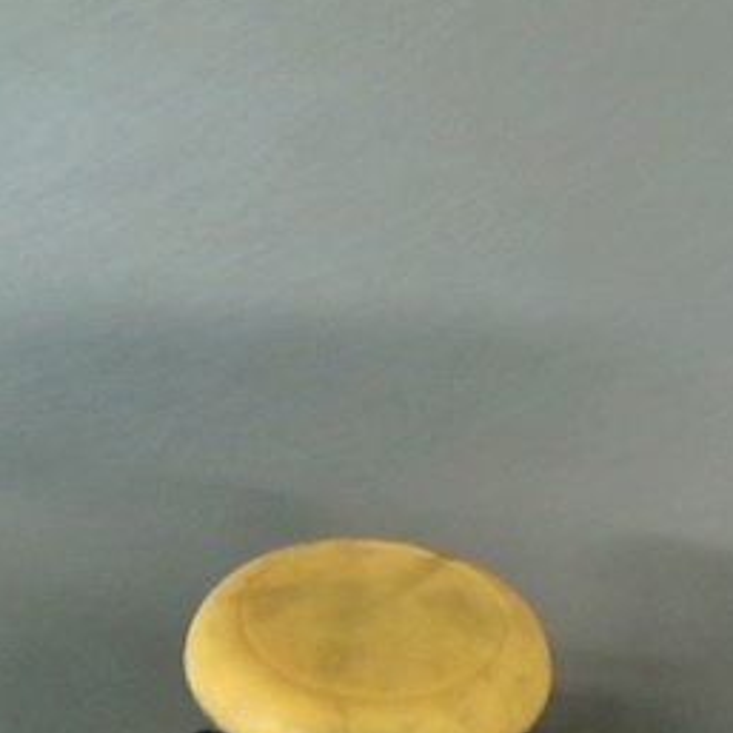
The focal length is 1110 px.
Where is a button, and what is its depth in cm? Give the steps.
Position in the image: (372, 660)
Opposite edges: (183, 660), (551, 660)
Apparent span = 551 - 183 = 368 px
Physical span ~ 4.1 cm
Depth = focal length * physical span / apparent span = 1110 * 4.1 / 368 = 12.4 cm
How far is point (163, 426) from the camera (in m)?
0.198
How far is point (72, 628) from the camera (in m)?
0.203
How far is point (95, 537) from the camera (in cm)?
20.1
